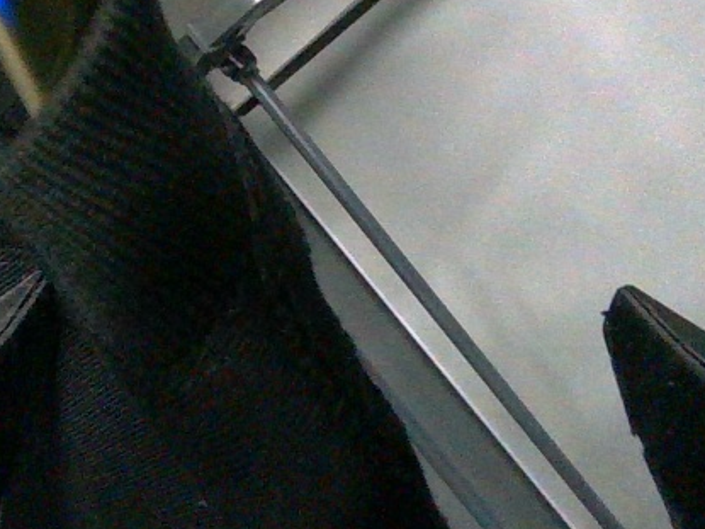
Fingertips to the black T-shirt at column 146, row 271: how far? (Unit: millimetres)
around 40 millimeters

